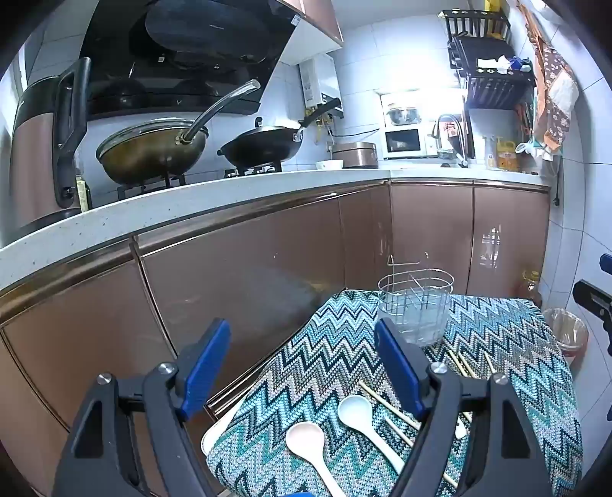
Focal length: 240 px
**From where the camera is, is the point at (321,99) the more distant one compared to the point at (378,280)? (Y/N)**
Y

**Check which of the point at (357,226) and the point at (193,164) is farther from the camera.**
the point at (357,226)

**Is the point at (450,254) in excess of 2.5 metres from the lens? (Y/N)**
N

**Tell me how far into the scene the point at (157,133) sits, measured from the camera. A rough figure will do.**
0.39 metres

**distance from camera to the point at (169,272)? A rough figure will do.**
0.30 metres

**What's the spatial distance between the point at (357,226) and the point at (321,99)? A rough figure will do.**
1.06 metres

